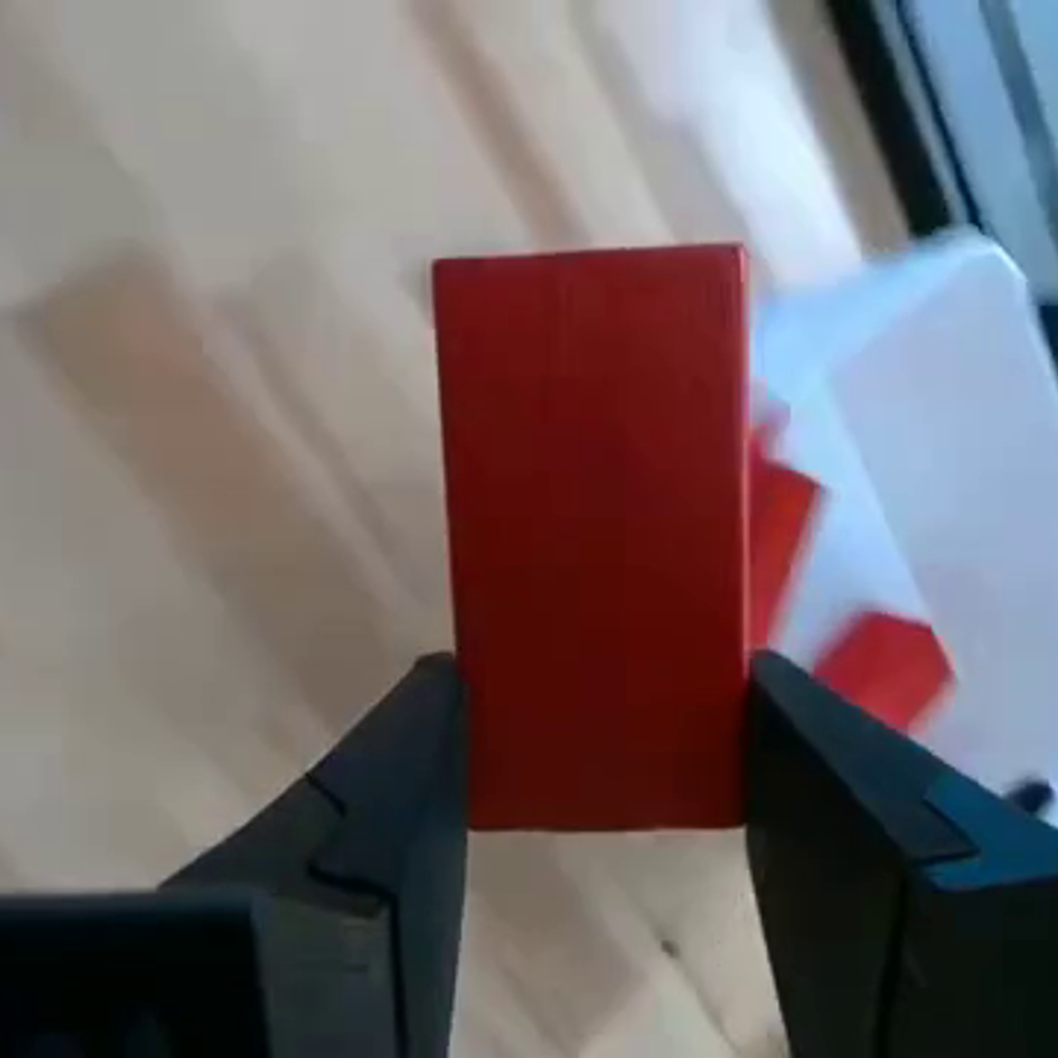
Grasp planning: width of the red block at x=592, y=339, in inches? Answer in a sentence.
A gripper closing on the red block at x=592, y=339 needs an opening of about 1.1 inches.
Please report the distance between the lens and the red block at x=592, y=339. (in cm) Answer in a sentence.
Seen from the camera, the red block at x=592, y=339 lies at a depth of 9.1 centimetres.
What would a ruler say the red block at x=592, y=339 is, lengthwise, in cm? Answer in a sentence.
The physical length of the red block at x=592, y=339 comes to roughly 5.7 centimetres.
